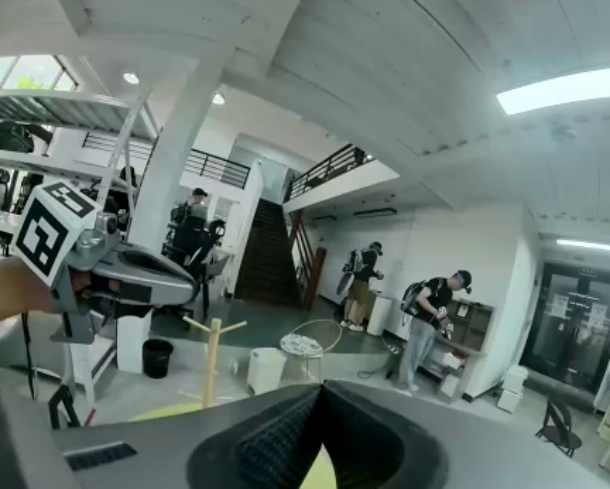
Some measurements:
Input: Depth of the point at (401,103) from the viewer, in meters?
Output: 1.78
Input: Need depth of the point at (184,180) from the camera. [meters]
Output: 6.41
Input: What's the depth of the point at (362,136) in this frame, in meters?
Output: 2.15
Input: Between the point at (370,187) and the point at (362,136), how far is it, in meters?
Output: 1.26
Input: What's the distance from my viewpoint to the point at (216,164), in meters?
Output: 6.97
Input: How far from the camera would you say the point at (218,132) is, in meters?
Output: 6.87
Input: in the picture how much farther away the point at (205,184) is than the point at (370,187)
[meters]
Output: 3.39
Input: how far between the point at (401,103) and the point at (205,184)
[meters]
Output: 6.43
